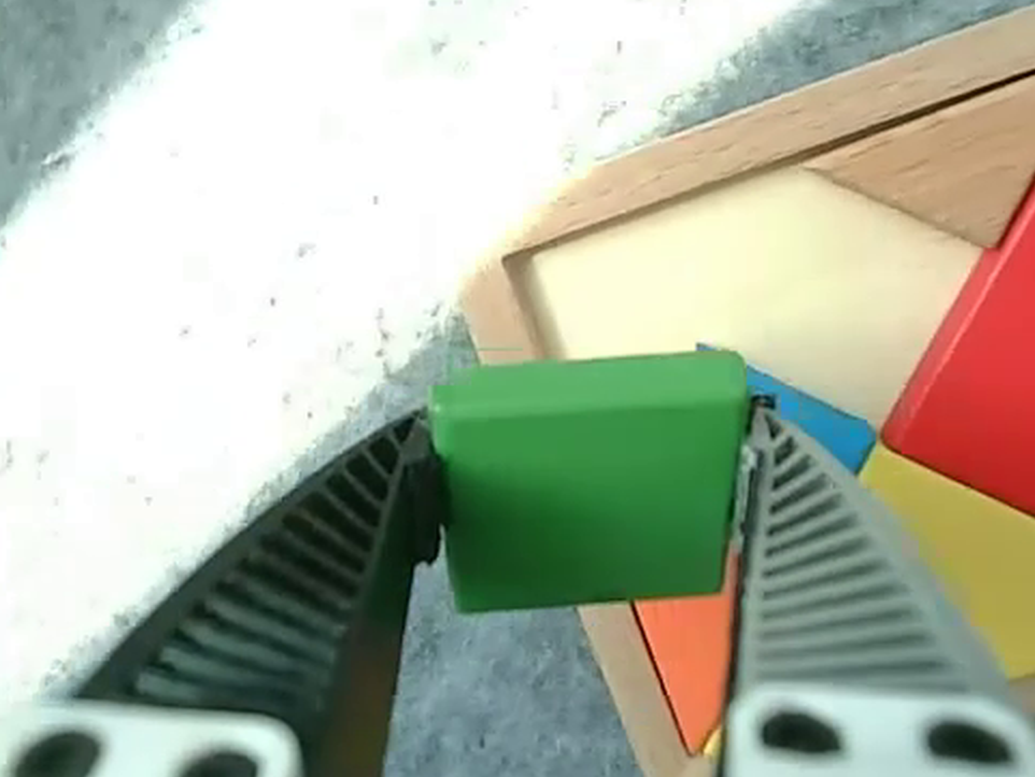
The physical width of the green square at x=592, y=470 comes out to 4 cm.
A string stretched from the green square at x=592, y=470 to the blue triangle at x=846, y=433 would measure 6 cm.
